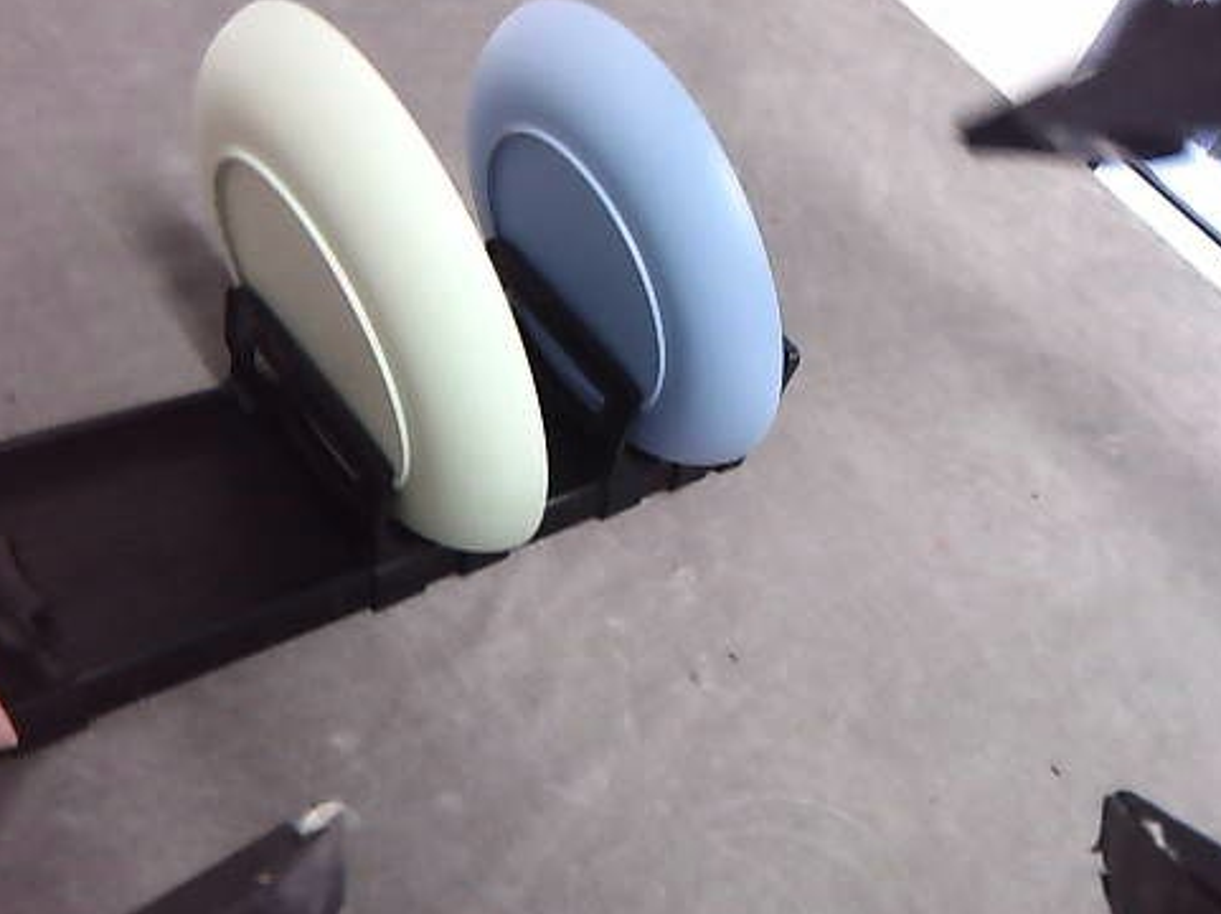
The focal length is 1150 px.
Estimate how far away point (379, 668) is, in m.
0.446
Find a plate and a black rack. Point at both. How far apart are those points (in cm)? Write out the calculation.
Plate: at (600, 173), depth ≈ 41.5 cm
Black rack: at (110, 557), depth ≈ 42.5 cm
Gap across the image ≈ 22.7 cm
Depth gap = 42.5 − 41.5 = 1.0 cm
Straight-line distance = √(gap across the image² + depth gap²) = √(22.7² + 1.0²) = 22.7 cm
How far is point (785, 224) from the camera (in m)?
0.749
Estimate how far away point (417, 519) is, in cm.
42.2
